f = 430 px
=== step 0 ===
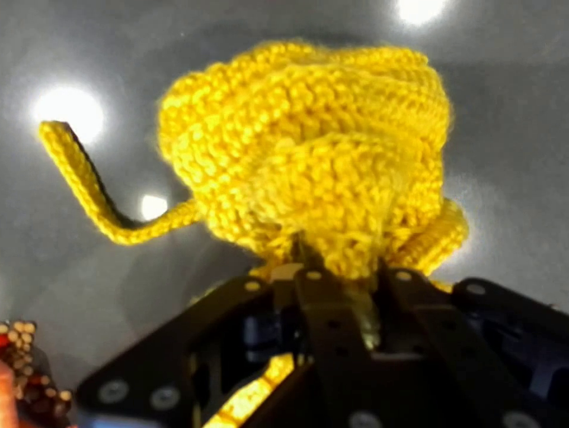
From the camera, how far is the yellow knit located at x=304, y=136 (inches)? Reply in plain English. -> The camera sees the yellow knit located at x=304, y=136 at a depth of 5.6 inches.
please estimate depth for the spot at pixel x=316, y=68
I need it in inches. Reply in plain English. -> Judging by eye, the spot at pixel x=316, y=68 is 5.7 inches from the camera.
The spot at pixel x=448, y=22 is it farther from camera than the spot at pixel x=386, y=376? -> yes
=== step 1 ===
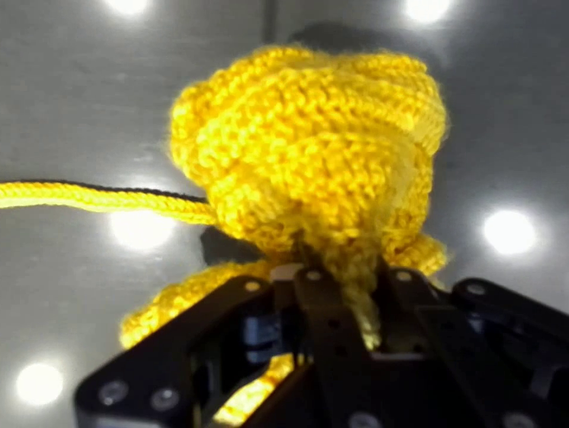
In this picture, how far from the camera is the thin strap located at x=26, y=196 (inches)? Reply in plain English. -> Looking through the camera, the thin strap located at x=26, y=196 is about 9.9 inches away.
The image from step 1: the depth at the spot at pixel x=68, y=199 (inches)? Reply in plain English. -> Looking through the camera, the spot at pixel x=68, y=199 is about 10.0 inches away.
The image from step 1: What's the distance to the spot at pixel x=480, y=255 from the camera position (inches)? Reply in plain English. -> The camera sees the spot at pixel x=480, y=255 at a depth of 10.8 inches.
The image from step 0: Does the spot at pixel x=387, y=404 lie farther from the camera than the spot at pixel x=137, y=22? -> no
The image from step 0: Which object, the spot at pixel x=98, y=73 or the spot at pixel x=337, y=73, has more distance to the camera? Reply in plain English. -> Comparing how far the spot at pixel x=98, y=73 and the spot at pixel x=337, y=73 are from the camera, the farther is the spot at pixel x=98, y=73.
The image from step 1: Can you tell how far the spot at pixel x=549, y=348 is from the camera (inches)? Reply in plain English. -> In camera coordinates, the spot at pixel x=549, y=348 has a depth of 4.2 inches.
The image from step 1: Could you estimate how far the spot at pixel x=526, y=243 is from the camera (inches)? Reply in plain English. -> Relative to the camera, the spot at pixel x=526, y=243 sits at a depth of 10.8 inches.
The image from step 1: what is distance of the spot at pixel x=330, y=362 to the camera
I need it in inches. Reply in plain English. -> The distance between the lens and the spot at pixel x=330, y=362 is 3.4 inches.
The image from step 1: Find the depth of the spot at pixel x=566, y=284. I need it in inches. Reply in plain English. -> Measured from the camera, the spot at pixel x=566, y=284 is 11.1 inches away.
